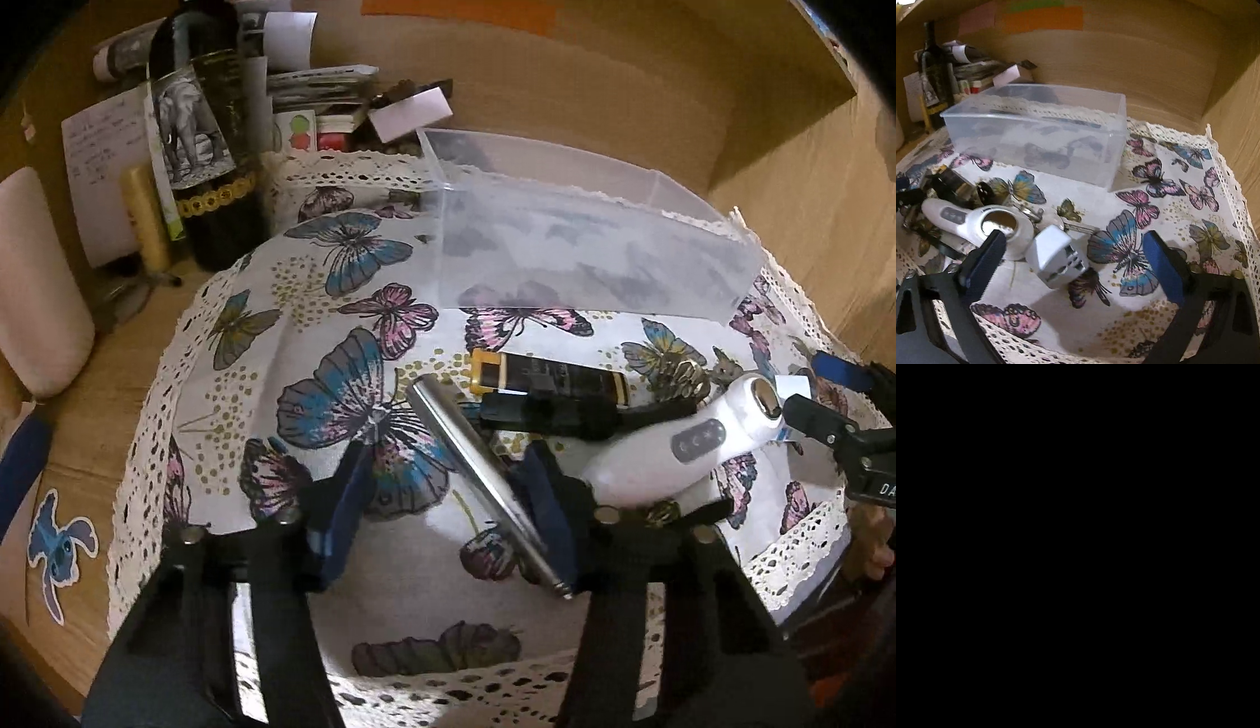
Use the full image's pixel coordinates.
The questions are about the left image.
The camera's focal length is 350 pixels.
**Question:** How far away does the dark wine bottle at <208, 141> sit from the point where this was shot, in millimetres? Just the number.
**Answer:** 144

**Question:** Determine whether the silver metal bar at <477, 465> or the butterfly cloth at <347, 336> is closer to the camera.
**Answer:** silver metal bar

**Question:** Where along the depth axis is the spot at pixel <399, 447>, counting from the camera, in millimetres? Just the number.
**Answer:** 131

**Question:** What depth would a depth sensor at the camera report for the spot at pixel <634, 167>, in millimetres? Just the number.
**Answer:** 270

